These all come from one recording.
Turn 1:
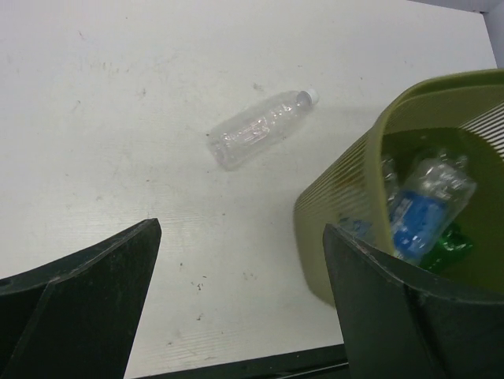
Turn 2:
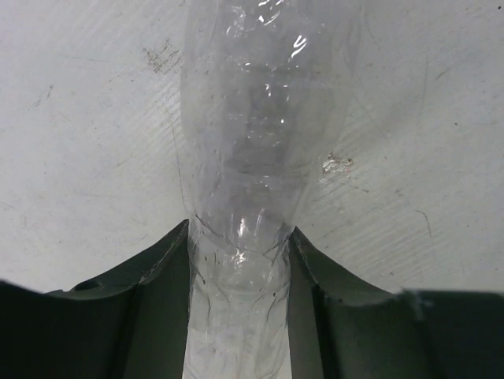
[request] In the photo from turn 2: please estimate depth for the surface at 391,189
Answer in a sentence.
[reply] The camera is 16.2 cm from the surface at 391,189.
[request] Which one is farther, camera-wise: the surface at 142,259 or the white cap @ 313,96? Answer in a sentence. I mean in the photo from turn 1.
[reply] The white cap @ 313,96 is the more distant one.
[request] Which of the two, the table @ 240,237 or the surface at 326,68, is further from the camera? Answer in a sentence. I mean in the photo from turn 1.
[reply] My answer is the surface at 326,68.
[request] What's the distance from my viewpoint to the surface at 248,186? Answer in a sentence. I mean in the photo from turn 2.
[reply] The surface at 248,186 sits about 14.7 cm away.
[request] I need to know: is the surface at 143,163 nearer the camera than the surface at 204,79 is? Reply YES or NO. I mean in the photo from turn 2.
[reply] NO.
